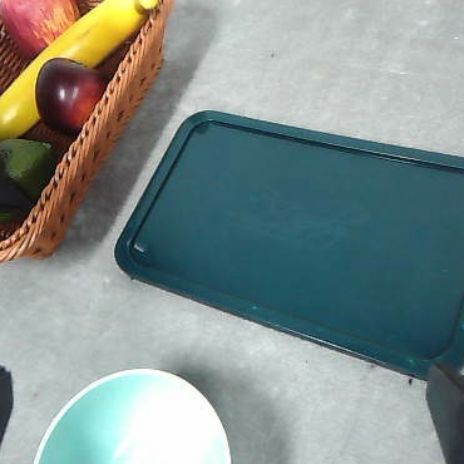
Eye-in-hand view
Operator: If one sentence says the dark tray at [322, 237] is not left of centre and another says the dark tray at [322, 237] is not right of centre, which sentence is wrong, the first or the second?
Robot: the second
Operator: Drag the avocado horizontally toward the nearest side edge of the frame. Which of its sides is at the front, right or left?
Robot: left
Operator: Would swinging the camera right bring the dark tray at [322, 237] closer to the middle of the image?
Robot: yes
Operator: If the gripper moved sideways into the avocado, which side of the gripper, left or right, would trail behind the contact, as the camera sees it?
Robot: right
